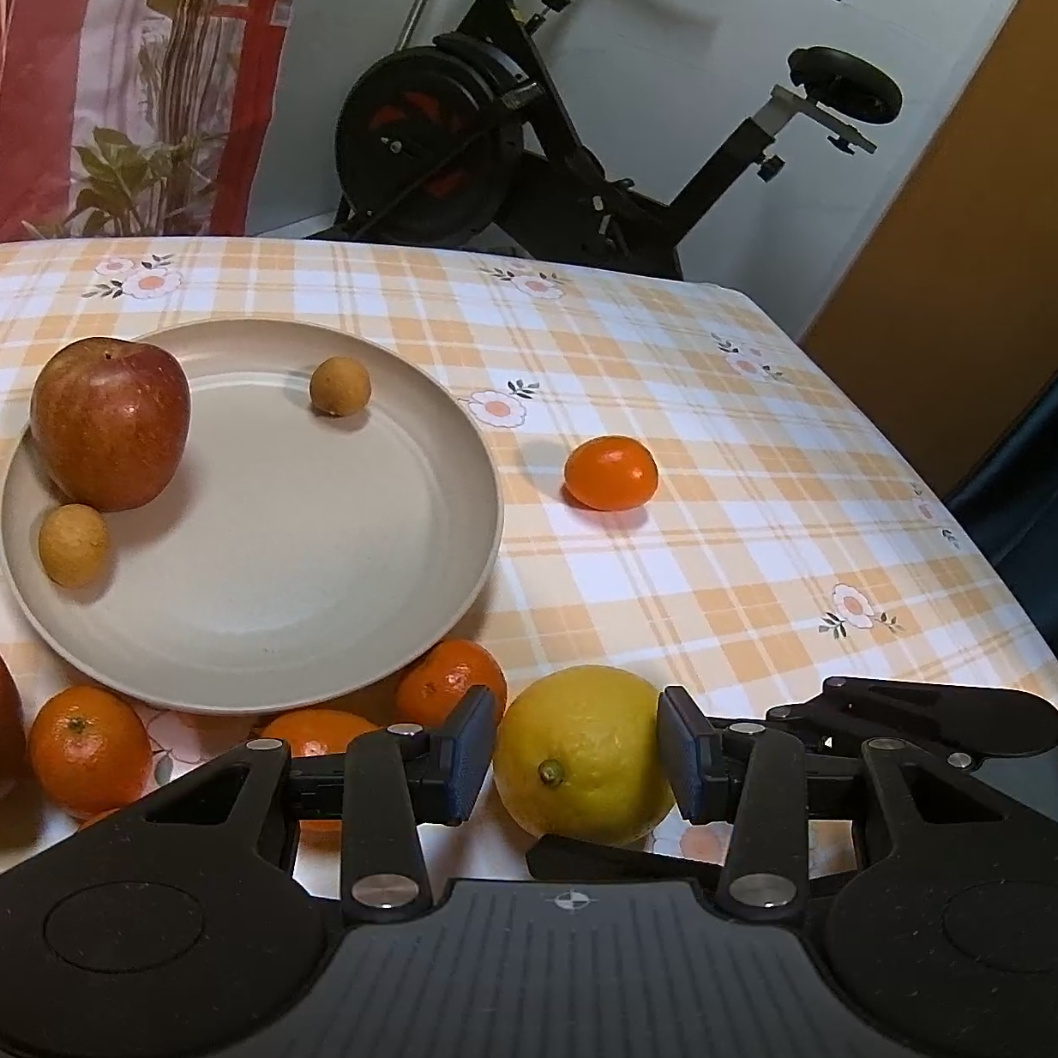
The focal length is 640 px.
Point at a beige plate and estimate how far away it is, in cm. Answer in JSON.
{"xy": [286, 621], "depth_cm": 20.3}
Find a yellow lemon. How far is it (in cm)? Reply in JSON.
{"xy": [581, 755], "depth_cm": 13.9}
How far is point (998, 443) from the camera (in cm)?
75.0
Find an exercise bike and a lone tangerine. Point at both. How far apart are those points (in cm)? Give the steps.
Exercise bike: pixel (500, 142), depth ≈ 105.9 cm
Lone tangerine: pixel (611, 475), depth ≈ 28.6 cm
Offset across the image ≈ 77.5 cm
Depth offset = 105.9 - 28.6 = 77.3 cm
Straight-line distance = √(offset across the image² + depth offset²) = √(77.5² + 77.3²) = 109.5 cm
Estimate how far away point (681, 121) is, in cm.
114.8
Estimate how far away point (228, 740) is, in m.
0.172
